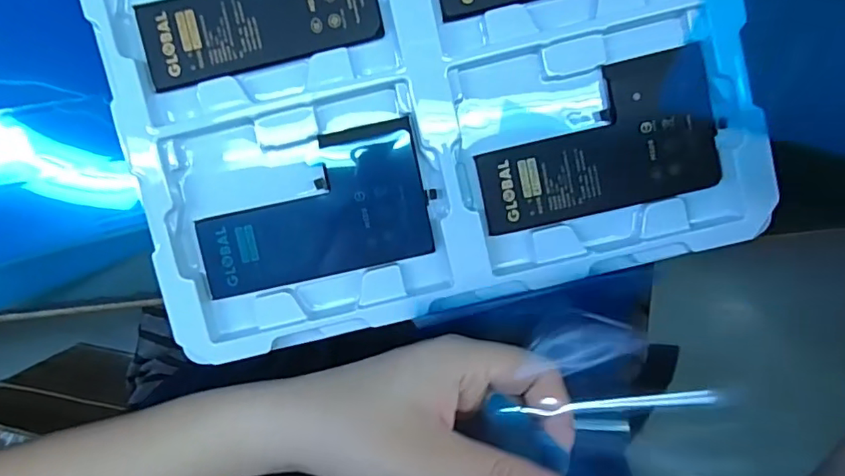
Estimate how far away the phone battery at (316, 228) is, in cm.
25.3
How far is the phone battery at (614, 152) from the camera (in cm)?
24.7
